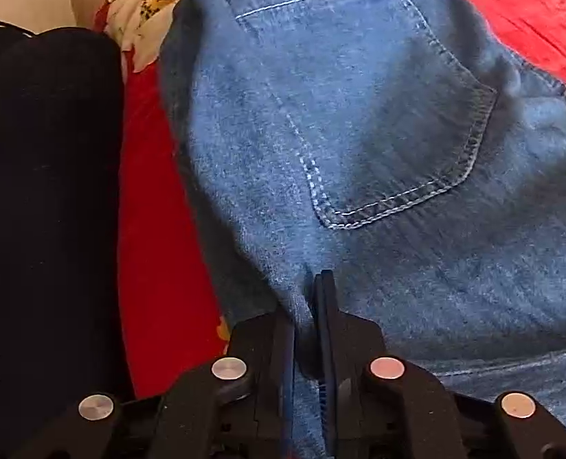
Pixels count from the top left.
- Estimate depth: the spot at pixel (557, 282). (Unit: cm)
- Around 11.6cm.
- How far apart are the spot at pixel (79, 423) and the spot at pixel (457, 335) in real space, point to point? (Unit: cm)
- approx 10.7cm
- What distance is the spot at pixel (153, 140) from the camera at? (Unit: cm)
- The spot at pixel (153, 140) sits about 20.1cm away.
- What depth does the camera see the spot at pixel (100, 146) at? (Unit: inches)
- The depth is 8.3in.
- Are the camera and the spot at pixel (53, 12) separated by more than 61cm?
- Yep
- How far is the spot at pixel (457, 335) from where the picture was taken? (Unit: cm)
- Looks like 12.2cm.
